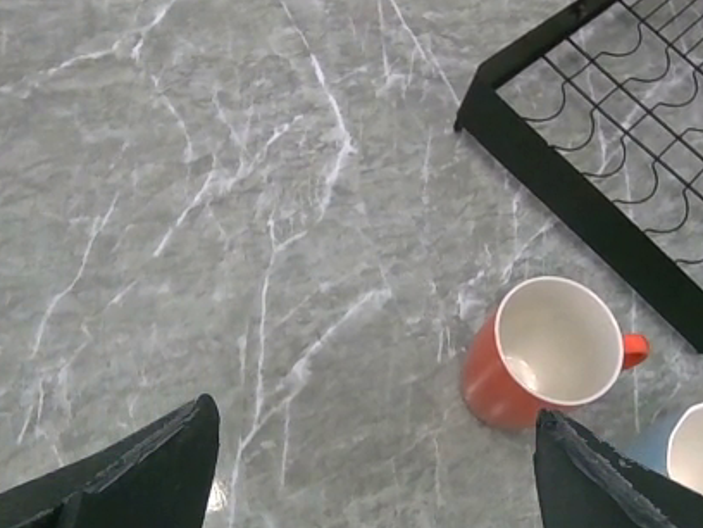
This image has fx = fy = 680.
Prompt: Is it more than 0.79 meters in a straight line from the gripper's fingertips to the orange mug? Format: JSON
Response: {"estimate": false}

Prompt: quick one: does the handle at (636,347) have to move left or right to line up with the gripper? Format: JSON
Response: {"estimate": "left"}

